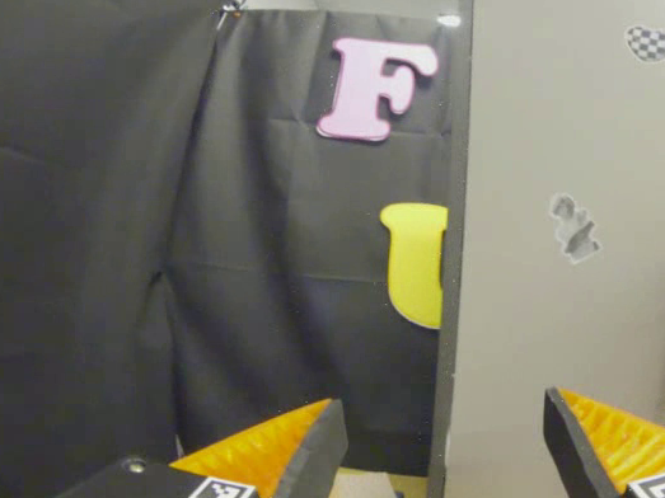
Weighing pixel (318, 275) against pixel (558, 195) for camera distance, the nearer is pixel (558, 195).
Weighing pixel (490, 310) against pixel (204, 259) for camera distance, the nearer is pixel (490, 310).
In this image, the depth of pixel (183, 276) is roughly 0.856 m.
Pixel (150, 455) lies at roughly 0.716 m from the camera.
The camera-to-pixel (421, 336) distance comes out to 0.873 m.
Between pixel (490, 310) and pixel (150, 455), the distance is 0.813 m.
